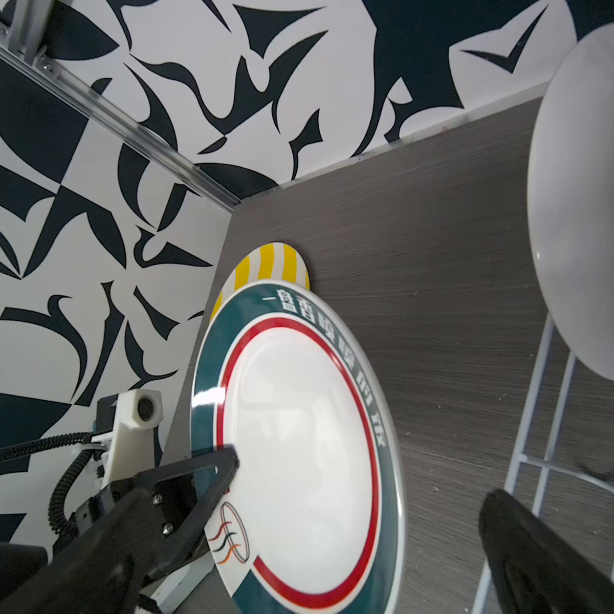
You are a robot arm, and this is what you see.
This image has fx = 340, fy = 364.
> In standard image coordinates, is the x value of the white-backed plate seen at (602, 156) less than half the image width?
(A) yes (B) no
(B) no
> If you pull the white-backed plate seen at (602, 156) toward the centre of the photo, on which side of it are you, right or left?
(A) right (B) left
(B) left
